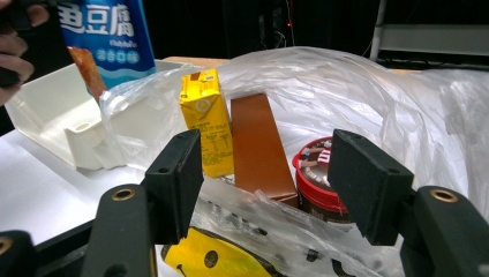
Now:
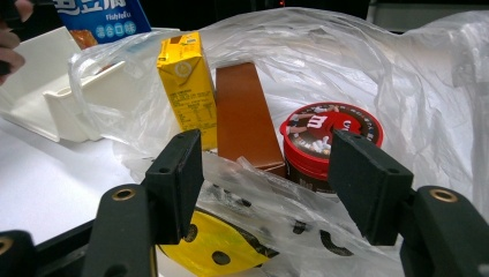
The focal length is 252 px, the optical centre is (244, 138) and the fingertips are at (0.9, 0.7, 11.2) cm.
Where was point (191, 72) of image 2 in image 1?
[210, 107]
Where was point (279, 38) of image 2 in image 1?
[290, 72]
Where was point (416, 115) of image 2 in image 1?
[419, 151]
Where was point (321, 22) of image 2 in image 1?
[328, 60]
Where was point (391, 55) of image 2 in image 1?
[394, 92]
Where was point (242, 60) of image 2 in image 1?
[255, 91]
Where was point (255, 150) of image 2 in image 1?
[269, 181]
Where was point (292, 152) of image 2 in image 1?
[304, 186]
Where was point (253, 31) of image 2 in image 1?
[265, 66]
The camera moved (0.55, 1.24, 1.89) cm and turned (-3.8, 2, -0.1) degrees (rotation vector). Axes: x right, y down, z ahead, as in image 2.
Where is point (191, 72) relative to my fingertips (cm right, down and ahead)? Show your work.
In image 1: (210, 107)
Lens distortion: small
Corrected for the turn = (210, 107) rotated by (3.8, -2, 0.1) degrees = (201, 90)
Parallax in y = 90 − 72 = 18 px
Pixels from centre = 90 − 138 = -48 px
Depth = (focal length × move down − pixels from centre × move ahead) ÷ parallax = (252 × 1.24 − (-48) × 1.89) ÷ 18 = (312.48 − (-90.72)) ÷ 18 = 403.2 ÷ 18 = 22.4 cm
Right of the camera = (x − centre x) × depth ÷ focal length = (191 − 244) × 22.4 ÷ 252 = -4.7 cm
Down from the camera = (y − centre y) × depth ÷ focal length = (72 − 138) × 22.4 ÷ 252 = -5.9 cm
From the fingertips = (right, down, depth) − fingertips = (-4.7, -5.9, 22.4) − (0.9, 0.7, 11.2) = (-5.6, -6.6, 11.2) cm
Between the fingers? no
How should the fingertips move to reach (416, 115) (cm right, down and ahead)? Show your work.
In image 1: (419, 151)
Lens distortion: small
Corrected for the turn = (419, 151) rotated by (3.8, -2, 0.1) degrees = (406, 134)
Parallax in y = 134 − 115 = 19 px
Pixels from centre = 134 − 138 = -4 px
Depth = (focal length × move down − pixels from centre × move ahead) ÷ parallax = (252 × 1.24 − (-4) × 1.89) ÷ 19 = (312.48 − (-7.56)) ÷ 19 = 320.04 ÷ 19 = 16.8 cm
Right of the camera ≈ 11.7 cm
Down from the camera ≈ -1.5 cm
From the fingertips = (right, down, depth) − fingertips = (11.7, -1.5, 16.8) − (0.9, 0.7, 11.2) = (10.8, -2.2, 5.6) cm
Between the fingers? no
